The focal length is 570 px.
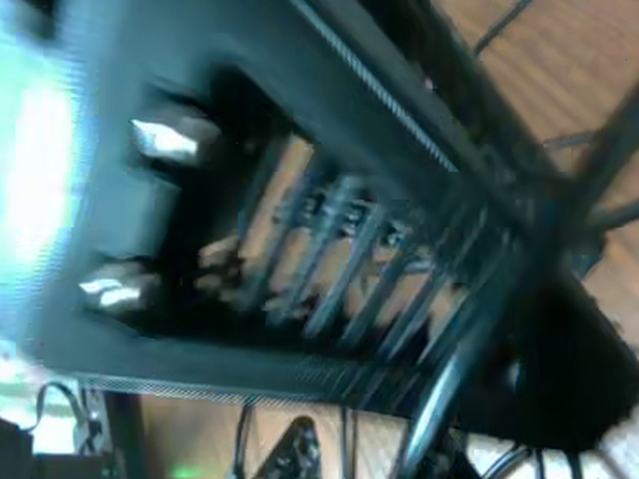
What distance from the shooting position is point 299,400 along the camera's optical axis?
0.076 m

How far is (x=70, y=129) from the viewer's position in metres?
0.061

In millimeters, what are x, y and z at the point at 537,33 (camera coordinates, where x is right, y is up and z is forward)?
(127, 120, 326)

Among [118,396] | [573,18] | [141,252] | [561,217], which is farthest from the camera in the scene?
[118,396]

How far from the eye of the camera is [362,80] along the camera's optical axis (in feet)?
0.195

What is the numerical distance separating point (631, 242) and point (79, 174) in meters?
0.251

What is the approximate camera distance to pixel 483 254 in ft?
0.225

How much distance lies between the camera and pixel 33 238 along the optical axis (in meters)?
0.067

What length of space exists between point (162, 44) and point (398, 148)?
27 millimetres

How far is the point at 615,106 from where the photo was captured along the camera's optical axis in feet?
0.904

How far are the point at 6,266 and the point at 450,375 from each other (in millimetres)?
59

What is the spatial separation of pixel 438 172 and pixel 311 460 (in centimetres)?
4.3

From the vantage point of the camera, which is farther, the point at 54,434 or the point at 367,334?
the point at 54,434

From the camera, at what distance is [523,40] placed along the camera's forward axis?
332 mm

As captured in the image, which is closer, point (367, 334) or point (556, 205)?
point (367, 334)

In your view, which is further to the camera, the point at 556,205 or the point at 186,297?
the point at 556,205

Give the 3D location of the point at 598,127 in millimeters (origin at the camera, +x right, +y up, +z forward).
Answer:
(141, 56, 279)

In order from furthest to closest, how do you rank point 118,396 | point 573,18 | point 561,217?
point 118,396 > point 573,18 > point 561,217

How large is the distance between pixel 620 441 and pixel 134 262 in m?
0.231

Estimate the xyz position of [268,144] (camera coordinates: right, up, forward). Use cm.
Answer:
(-0.6, 1.1, 6.9)

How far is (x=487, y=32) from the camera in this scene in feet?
1.167

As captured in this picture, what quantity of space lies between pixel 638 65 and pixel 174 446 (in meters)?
0.440

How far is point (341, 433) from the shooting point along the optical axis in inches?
13.60
